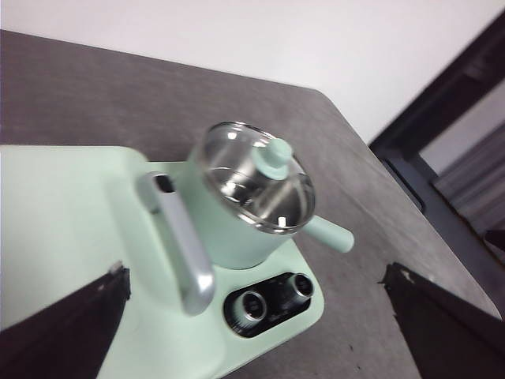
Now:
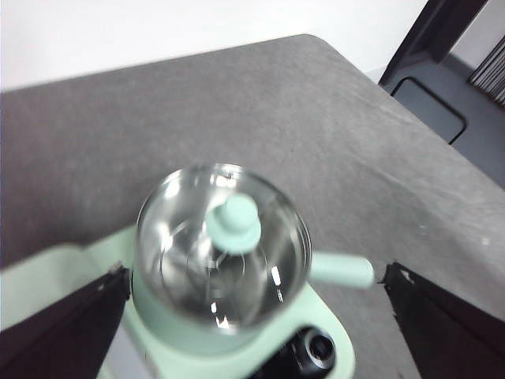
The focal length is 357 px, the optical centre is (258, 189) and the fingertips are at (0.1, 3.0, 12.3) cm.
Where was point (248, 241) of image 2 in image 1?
[279, 173]
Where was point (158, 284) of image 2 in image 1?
[212, 180]
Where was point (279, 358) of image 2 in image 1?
[269, 283]
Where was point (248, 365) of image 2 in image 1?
[246, 281]
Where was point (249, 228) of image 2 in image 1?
[283, 164]
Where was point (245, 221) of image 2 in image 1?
[283, 157]
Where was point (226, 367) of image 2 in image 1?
[230, 275]
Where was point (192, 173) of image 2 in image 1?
[245, 128]
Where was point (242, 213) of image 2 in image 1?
[282, 151]
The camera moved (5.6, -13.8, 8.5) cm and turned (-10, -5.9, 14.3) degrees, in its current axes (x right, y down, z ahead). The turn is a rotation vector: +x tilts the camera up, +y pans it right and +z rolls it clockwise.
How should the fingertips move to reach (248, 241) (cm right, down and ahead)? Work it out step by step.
Match in image 1: (279, 173)
Lens distortion: small
With the camera's turn undone = (279, 173) rotated by (10, 5.9, -14.3) degrees = (304, 100)
Shift in y = 100 − 241 = -141 px
Pixels from centre = 100 − 189 = -89 px
Depth = (focal length × move down − pixels from centre × move ahead) ÷ shift = (357 × (-13.8) − (-89) × 8.5) ÷ (-141) = (-4926.6 − (-756.5)) ÷ (-141) = -4170.1 ÷ (-141) = 29.6 cm
Right of the camera = (x − centre x) × depth ÷ focal length = (248 − 258) × 29.6 ÷ 357 = -0.8 cm
Down from the camera = (y − centre y) × depth ÷ focal length = (241 − 189) × 29.6 ÷ 357 = 4.3 cm
Offset = (right, down, depth) − fingertips = (-0.8, 4.3, 29.6) − (0.1, 3.0, 12.3) = (-0.9, 1.3, 17.3) cm
Between the fingers? no
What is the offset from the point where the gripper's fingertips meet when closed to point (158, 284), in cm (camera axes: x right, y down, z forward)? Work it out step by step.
Match in image 1: (212, 180)
Lens distortion: small
With the camera's turn undone = (212, 180) rotated by (10, 5.9, -14.3) degrees = (240, 125)
Shift in y = 125 − 284 = -159 px
Pixels from centre = 125 − 189 = -64 px
Depth = (focal length × move down − pixels from centre × move ahead) ÷ shift = (357 × (-13.8) − (-64) × 8.5) ÷ (-159) = (-4926.6 − (-544)) ÷ (-159) = -4382.6 ÷ (-159) = 27.6 cm
Right of the camera = (x − centre x) × depth ÷ focal length = (158 − 258) × 27.6 ÷ 357 = -7.7 cm
Down from the camera = (y − centre y) × depth ÷ focal length = (284 − 189) × 27.6 ÷ 357 = 7.3 cm
Offset = (right, down, depth) − fingertips = (-7.7, 7.3, 27.6) − (0.1, 3.0, 12.3) = (-7.8, 4.3, 15.3) cm
Between the fingers? no
